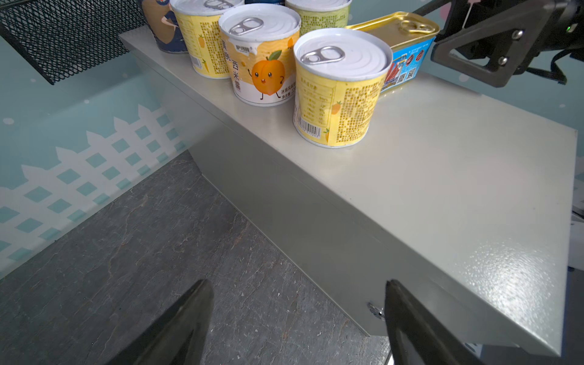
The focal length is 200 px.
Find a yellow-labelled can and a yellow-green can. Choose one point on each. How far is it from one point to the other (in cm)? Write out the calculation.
Yellow-labelled can: at (343, 60), depth ≈ 15.2 cm
Yellow-green can: at (321, 14), depth ≈ 20.8 cm
Difference across the image ≈ 7.4 cm
Depth difference = 20.8 - 15.2 = 5.6 cm
Straight-line distance = √(difference across the image² + depth difference²) = √(7.4² + 5.6²) = 9.3 cm
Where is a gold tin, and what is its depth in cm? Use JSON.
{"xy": [404, 29], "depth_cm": 20.6}
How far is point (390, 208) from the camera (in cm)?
15.2
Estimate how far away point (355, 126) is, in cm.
16.9
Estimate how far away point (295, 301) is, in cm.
42.3
